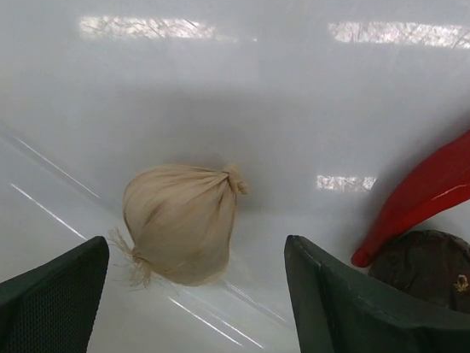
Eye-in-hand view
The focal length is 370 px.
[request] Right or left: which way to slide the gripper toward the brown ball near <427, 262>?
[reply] Right.
